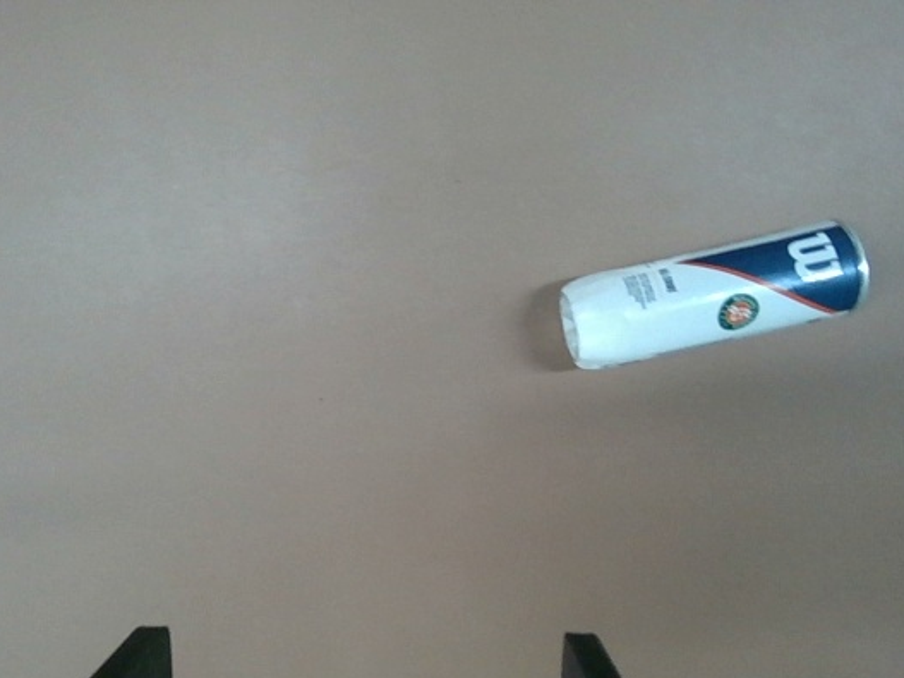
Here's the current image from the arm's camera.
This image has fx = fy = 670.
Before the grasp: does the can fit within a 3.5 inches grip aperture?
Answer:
Yep.
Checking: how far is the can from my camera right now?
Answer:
19.0 inches.
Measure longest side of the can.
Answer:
8.7 inches.
